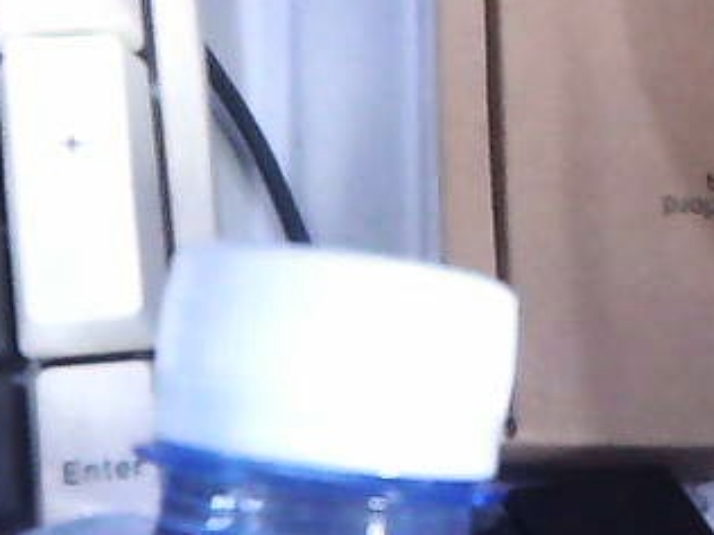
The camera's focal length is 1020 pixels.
Is the cardboard box seen at <703, 132> less than 300 millimeters from the camera?

Yes

Is pixel <430, 152> less than 300 millimeters from the camera?

Yes

Is pixel <396, 387> less than 200 millimeters from the camera?

Yes

Is pixel <597, 335> less than 90 millimeters from the camera?

No

